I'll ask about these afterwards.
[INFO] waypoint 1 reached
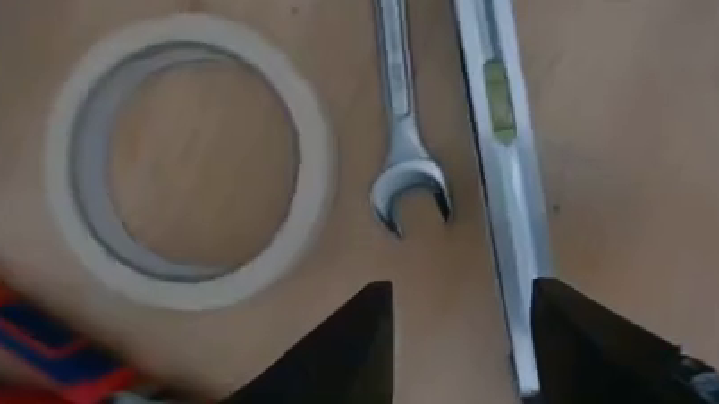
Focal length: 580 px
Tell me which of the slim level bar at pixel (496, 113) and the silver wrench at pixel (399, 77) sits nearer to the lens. slim level bar
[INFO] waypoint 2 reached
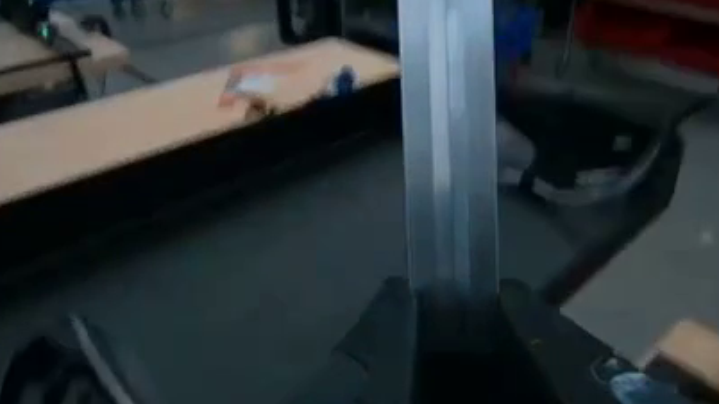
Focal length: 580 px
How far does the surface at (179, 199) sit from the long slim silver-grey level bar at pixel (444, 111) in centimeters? 29.7
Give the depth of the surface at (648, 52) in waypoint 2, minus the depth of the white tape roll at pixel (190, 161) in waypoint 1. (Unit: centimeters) 305.4
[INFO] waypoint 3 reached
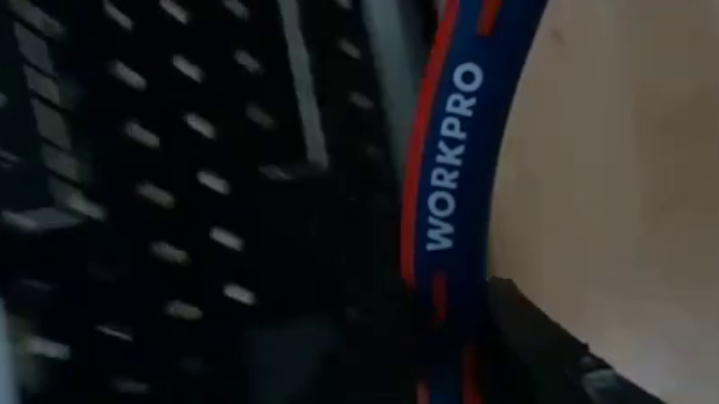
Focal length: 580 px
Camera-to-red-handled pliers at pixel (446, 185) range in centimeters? 9.1
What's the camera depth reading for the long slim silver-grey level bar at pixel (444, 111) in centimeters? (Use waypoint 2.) 9.3
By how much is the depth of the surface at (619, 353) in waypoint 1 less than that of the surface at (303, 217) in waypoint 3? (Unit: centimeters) 27.1
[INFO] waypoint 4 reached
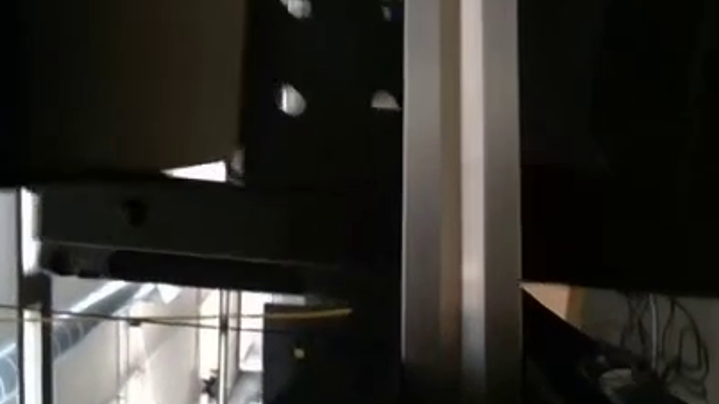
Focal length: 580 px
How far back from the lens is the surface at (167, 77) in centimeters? 18.4
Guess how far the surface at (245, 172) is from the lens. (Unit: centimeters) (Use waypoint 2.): 38.9
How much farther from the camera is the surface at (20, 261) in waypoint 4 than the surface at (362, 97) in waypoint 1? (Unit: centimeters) 187.6
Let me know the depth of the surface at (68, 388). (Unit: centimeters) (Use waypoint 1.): 21.0
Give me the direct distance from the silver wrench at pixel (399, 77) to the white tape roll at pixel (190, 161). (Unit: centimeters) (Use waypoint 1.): 8.3
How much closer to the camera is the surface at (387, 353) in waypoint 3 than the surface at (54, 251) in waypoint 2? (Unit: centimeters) 24.9
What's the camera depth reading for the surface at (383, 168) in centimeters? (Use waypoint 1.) 20.5
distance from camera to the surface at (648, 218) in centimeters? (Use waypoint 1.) 19.5
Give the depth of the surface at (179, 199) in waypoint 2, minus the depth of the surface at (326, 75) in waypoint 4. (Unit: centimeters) 16.9
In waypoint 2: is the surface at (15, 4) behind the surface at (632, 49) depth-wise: Nope.
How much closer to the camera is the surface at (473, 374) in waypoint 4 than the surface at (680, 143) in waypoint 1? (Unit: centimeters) 12.2
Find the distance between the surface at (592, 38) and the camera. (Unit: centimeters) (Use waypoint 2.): 353.6
